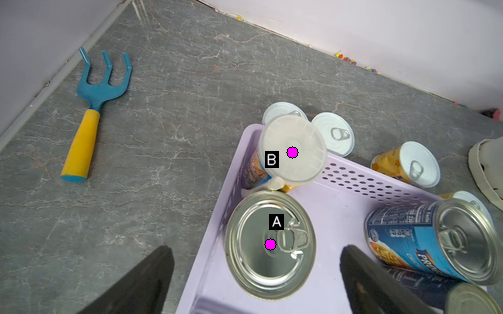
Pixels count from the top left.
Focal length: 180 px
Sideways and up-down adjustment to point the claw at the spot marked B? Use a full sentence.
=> You point straight at the spot marked B after moving 3.5 cm right and 1.8 cm up.
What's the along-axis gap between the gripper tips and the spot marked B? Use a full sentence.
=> The gripper's remaining advance to be level with the spot marked B is 8.1 cm.
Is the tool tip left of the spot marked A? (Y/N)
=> Y.
